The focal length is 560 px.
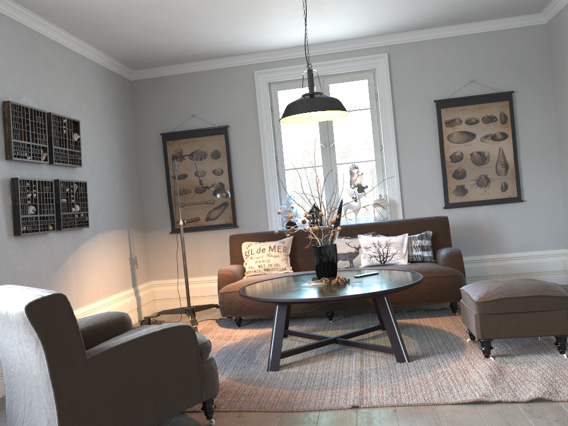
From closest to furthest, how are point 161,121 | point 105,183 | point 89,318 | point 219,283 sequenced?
1. point 89,318
2. point 219,283
3. point 105,183
4. point 161,121

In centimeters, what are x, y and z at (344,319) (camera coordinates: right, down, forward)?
(54, 94, 495)

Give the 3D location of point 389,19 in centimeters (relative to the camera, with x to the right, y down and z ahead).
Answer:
(100, -185, 537)

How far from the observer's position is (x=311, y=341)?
428 centimetres

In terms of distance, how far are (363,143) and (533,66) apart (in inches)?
73.4

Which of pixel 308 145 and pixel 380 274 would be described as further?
pixel 308 145

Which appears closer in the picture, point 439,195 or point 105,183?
point 105,183

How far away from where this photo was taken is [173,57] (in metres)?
5.89

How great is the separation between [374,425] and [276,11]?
355 centimetres

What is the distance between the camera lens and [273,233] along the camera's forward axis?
557cm

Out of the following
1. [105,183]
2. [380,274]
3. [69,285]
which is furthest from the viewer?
[105,183]

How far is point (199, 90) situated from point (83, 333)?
3.86 m

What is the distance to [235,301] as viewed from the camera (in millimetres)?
4870

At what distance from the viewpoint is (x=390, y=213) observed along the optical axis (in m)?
5.98

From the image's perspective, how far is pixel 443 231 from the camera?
17.4 ft

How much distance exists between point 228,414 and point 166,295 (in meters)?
3.54

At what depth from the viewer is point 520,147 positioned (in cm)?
580

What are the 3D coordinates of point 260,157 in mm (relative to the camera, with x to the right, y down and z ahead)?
(-262, -611, 6159)

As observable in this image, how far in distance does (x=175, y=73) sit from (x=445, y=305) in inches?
149

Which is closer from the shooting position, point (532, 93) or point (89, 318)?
point (89, 318)

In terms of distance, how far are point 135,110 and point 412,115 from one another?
10.1 feet

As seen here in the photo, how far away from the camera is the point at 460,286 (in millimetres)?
4650

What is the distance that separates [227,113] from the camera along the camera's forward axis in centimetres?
620
